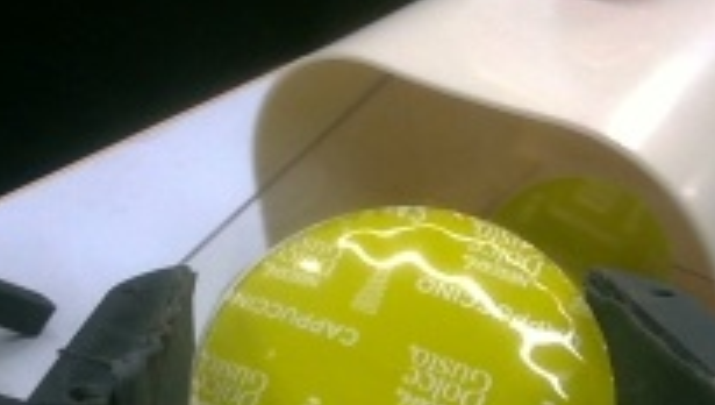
distance camera to point (200, 165) ... 53 cm.
holder (x, y) ... (699, 61)
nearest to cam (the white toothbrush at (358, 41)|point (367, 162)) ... Not in the image.
